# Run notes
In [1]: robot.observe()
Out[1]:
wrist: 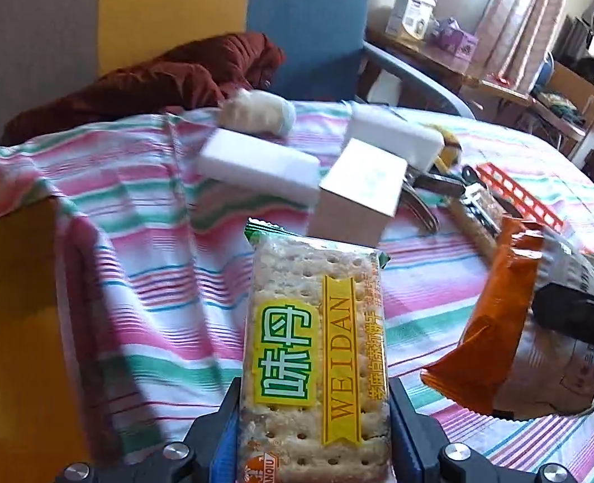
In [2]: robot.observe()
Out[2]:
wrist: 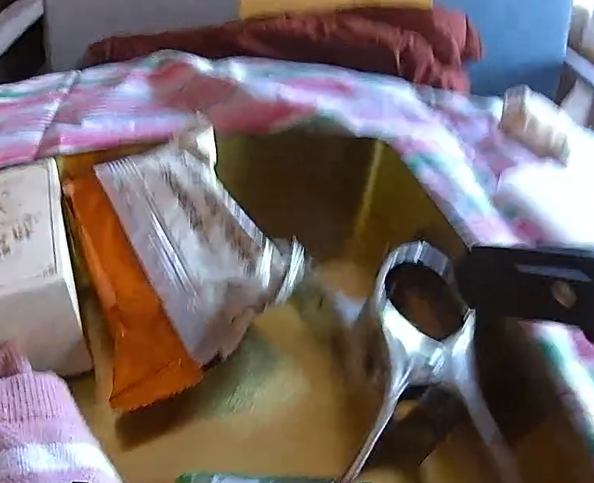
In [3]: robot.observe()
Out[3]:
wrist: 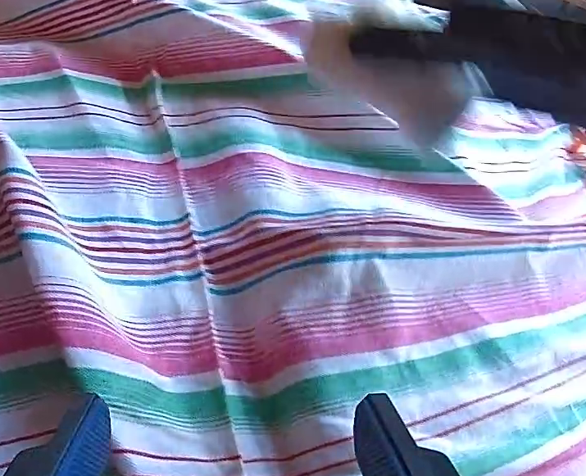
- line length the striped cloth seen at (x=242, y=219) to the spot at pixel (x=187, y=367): 7.4 cm
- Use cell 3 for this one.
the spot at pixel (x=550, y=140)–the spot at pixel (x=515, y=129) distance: 4.0 cm
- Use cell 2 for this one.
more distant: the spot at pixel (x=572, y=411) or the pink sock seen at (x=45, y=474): the spot at pixel (x=572, y=411)
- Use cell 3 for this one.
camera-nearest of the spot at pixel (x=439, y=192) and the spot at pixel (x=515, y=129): the spot at pixel (x=439, y=192)
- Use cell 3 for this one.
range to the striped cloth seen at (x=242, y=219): 21.6 cm
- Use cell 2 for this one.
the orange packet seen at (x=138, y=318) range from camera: 15.9 cm
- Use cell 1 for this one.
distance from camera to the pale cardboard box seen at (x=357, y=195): 22.5 cm
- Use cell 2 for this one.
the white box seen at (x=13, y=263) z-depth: 14.9 cm
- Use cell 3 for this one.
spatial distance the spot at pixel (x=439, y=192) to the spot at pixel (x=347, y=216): 6.9 cm
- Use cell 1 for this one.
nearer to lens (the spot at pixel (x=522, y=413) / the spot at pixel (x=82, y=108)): the spot at pixel (x=522, y=413)
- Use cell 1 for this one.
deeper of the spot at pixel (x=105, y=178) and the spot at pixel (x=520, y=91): the spot at pixel (x=520, y=91)
